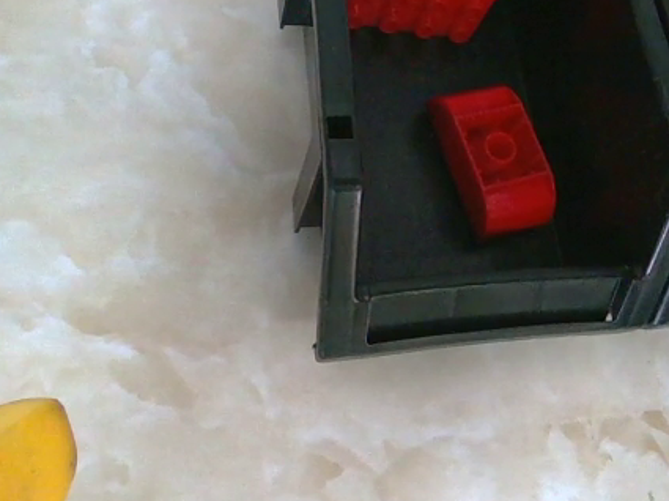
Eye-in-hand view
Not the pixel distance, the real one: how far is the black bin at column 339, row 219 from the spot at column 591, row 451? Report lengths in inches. Between the black bin at column 339, row 219 and the spot at column 591, row 451, the distance is 5.7 inches.
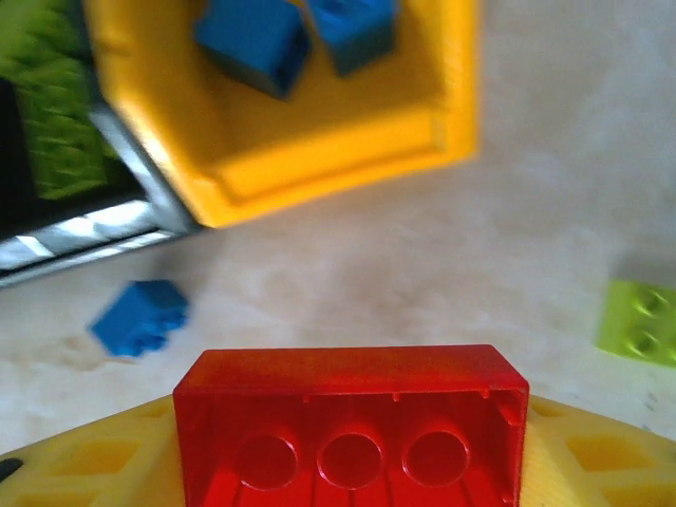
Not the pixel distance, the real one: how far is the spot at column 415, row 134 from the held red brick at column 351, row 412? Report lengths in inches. Between the spot at column 415, row 134 and the held red brick at column 351, row 412, the distance is 4.7 inches.
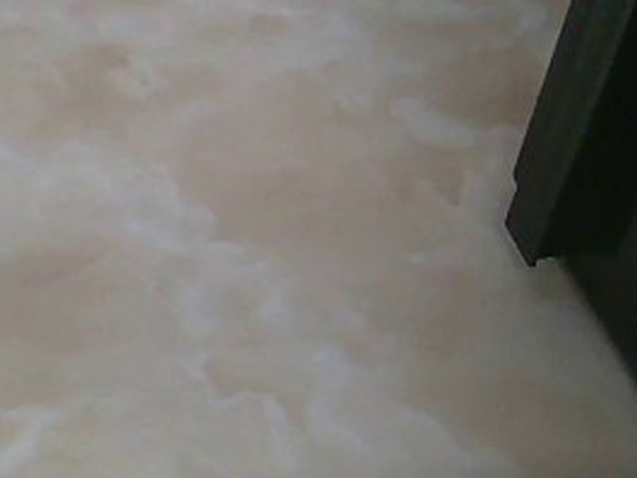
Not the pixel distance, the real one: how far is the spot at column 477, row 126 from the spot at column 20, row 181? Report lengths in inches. Between the spot at column 477, row 126 and the spot at column 20, row 181, the distance is 4.7 inches.
